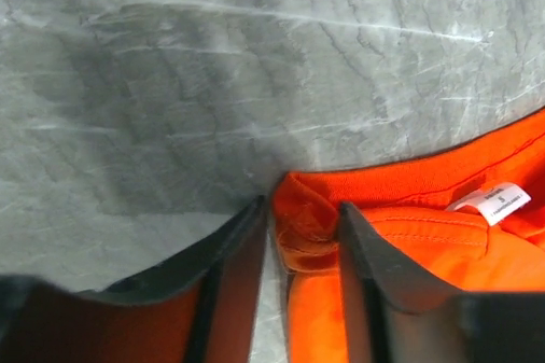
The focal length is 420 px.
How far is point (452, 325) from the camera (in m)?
0.036
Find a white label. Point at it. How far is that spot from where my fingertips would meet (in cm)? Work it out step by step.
Where the fingertips would meet: at (300, 209), depth ~ 14.9 cm
White label: at (499, 201), depth ~ 18.1 cm
Forward = object depth - fingertip depth = 18.1 - 14.9 = 3.2 cm
Right of the fingertips ~ 8.4 cm
Down from the fingertips ~ 0.1 cm
Straight-line distance = sqrt(forward**2 + right**2 + down**2) = sqrt(3.2**2 + 8.4**2 + 0.1**2) = 9.0 cm
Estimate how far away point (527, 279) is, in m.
0.241
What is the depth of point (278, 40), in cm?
12.3
